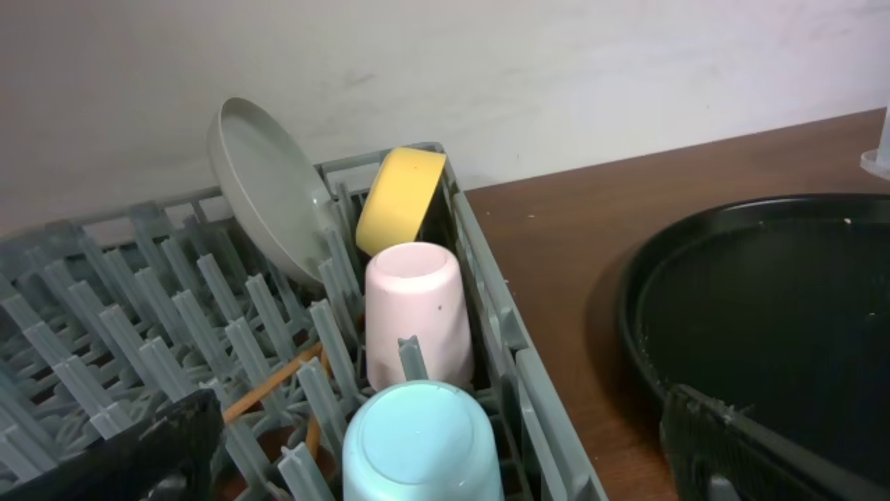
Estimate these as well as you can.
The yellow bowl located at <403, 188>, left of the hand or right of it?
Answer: left
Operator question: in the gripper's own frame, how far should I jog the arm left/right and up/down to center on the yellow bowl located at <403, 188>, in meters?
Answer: left by 0.03 m, then down by 0.04 m
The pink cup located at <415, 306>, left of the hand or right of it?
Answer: left
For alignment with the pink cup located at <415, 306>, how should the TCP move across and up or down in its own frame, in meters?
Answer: left by 0.02 m, then down by 0.07 m
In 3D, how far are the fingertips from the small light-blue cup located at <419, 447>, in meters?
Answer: 0.08 m
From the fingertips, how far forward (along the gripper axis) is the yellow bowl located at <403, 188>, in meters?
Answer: 0.27 m
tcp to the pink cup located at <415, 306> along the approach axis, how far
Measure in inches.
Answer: 6 in
